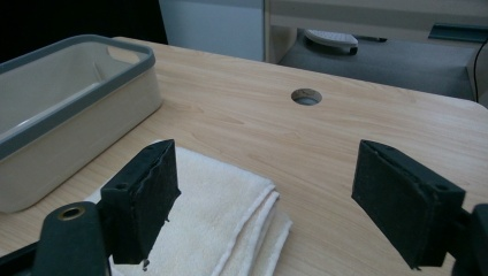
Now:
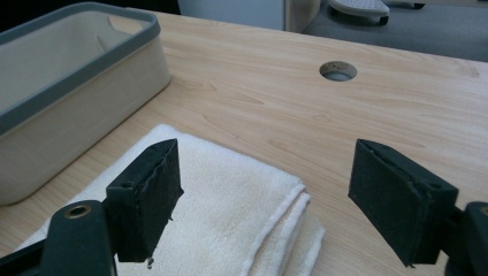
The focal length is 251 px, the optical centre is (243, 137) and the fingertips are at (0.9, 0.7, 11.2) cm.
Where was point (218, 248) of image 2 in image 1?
[207, 235]
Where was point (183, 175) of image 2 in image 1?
[179, 177]
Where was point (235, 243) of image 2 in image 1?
[221, 231]
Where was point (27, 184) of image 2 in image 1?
[32, 194]
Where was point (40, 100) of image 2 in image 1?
[53, 120]
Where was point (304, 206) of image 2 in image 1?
[274, 201]
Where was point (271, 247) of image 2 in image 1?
[248, 232]
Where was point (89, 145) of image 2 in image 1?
[89, 159]
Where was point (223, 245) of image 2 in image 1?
[211, 232]
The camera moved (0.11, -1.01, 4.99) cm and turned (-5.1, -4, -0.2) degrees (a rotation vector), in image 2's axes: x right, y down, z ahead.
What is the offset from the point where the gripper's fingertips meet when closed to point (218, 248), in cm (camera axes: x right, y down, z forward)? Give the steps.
Match in image 1: (207, 235)
Lens distortion: small
With the camera's turn undone = (207, 235) rotated by (5.1, 4, 0.2) degrees = (225, 209)
Parallax in y = 209 − 248 = -39 px
Pixels from centre = 209 − 137 = 72 px
Depth = (focal length × move down − pixels from centre × move ahead) ÷ parallax = (251 × (-1.01) − 72 × 4.99) ÷ (-39) = (-253.51 − 359.28) ÷ (-39) = -612.79 ÷ (-39) = 15.7 cm
Right of the camera = (x − centre x) × depth ÷ focal length = (218 − 243) × 15.7 ÷ 251 = -1.6 cm
Down from the camera = (y − centre y) × depth ÷ focal length = (248 − 137) × 15.7 ÷ 251 = 6.9 cm
Offset = (right, down, depth) − fingertips = (-1.6, 6.9, 15.7) − (0.9, 0.7, 11.2) = (-2.5, 6.2, 4.5) cm
Is that point where the fingertips would close? no
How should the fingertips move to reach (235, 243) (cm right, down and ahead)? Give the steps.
Match in image 1: (221, 231)
Lens distortion: small
With the camera's turn undone = (221, 231) rotated by (5.1, 4, 0.2) degrees = (239, 206)
Parallax in y = 206 − 243 = -37 px
Pixels from centre = 206 − 137 = 69 px
Depth = (focal length × move down − pixels from centre × move ahead) ÷ parallax = (251 × (-1.01) − 69 × 4.99) ÷ (-37) = (-253.51 − 344.31) ÷ (-37) = -597.82 ÷ (-37) = 16.2 cm
Right of the camera = (x − centre x) × depth ÷ focal length = (235 − 243) × 16.2 ÷ 251 = -0.5 cm
Down from the camera = (y − centre y) × depth ÷ focal length = (243 − 137) × 16.2 ÷ 251 = 6.8 cm
Offset = (right, down, depth) − fingertips = (-0.5, 6.8, 16.2) − (0.9, 0.7, 11.2) = (-1.4, 6.1, 5.0) cm
Is that point where the fingertips would close? no
